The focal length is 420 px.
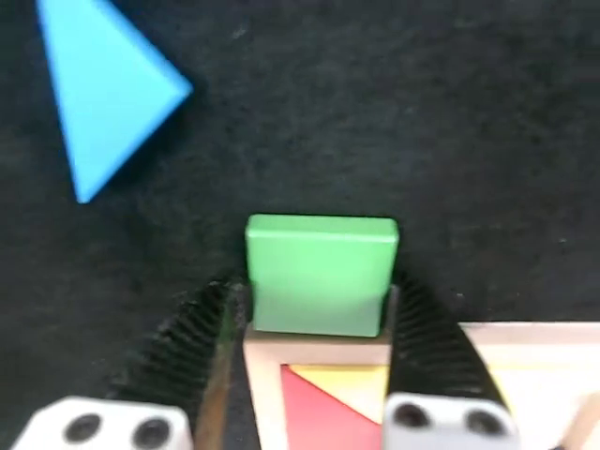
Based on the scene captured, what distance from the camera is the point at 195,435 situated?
3.02 inches

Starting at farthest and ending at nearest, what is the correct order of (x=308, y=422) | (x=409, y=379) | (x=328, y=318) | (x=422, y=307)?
(x=308, y=422)
(x=328, y=318)
(x=422, y=307)
(x=409, y=379)

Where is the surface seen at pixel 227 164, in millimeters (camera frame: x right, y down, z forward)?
(-18, -14, 112)

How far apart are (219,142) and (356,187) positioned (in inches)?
1.49

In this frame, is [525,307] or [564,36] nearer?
[564,36]

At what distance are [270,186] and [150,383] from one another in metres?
0.056

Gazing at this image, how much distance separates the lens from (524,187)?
113 mm

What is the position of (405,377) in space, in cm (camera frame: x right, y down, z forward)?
(2.3, 3.3, 8.8)

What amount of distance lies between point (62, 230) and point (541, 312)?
5.96 inches

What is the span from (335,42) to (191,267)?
78mm

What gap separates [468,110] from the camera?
0.102 m

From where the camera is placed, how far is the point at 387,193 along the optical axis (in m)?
0.115

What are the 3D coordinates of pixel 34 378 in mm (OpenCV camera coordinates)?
(-105, 64, 171)

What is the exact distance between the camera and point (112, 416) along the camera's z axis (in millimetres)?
75

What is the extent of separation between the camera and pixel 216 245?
12.7 centimetres

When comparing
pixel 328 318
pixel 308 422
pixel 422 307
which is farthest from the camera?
pixel 308 422

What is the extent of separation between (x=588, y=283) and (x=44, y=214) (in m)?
0.165

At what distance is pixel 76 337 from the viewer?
155mm

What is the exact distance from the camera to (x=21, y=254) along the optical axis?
0.449 ft

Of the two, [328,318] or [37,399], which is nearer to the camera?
[328,318]

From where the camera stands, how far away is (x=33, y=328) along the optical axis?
6.09 inches

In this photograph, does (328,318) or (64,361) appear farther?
(64,361)

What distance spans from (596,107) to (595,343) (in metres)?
0.075
